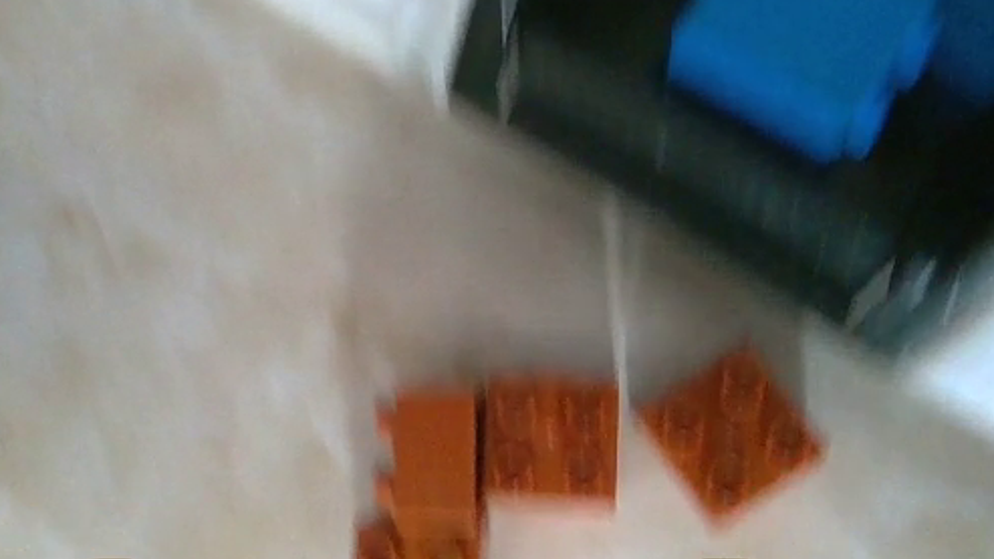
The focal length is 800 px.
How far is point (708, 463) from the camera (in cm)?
18.1
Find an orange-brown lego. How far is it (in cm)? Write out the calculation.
Location: (732, 434)
Edges: (696, 376), (767, 488)
Apparent span = sqrt((767 - 696)^2 + (488 - 376)^2) = 133 px
Physical span ≈ 2.9 cm
Distance = focal length * physical span / apparent span = 800 * 2.9 / 133 = 17.4 cm
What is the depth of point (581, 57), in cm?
17.2
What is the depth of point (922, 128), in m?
0.171
